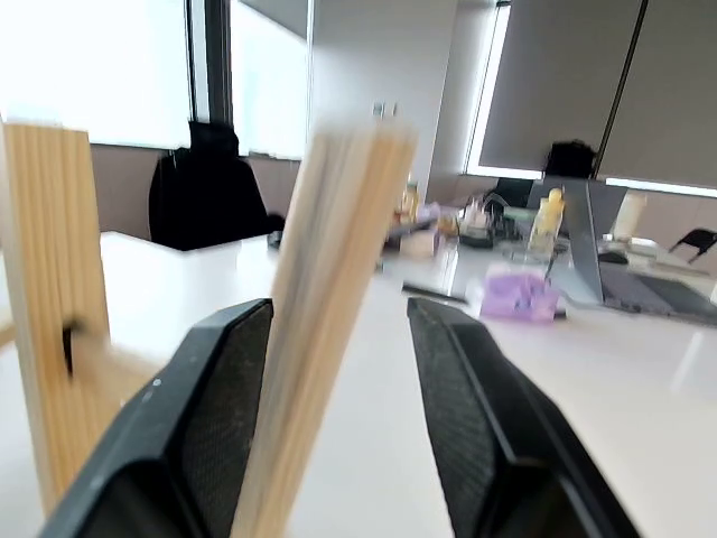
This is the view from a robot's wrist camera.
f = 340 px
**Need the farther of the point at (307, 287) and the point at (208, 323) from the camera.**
point at (307, 287)

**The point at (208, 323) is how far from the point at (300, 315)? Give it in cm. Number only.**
2.9

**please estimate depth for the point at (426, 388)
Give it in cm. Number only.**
8.7

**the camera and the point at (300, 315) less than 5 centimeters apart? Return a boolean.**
false

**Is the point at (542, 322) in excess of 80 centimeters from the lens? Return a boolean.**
false

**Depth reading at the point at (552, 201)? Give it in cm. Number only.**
106.3

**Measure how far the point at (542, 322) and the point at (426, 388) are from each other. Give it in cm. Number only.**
57.6

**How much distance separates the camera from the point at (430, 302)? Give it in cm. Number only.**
9.7

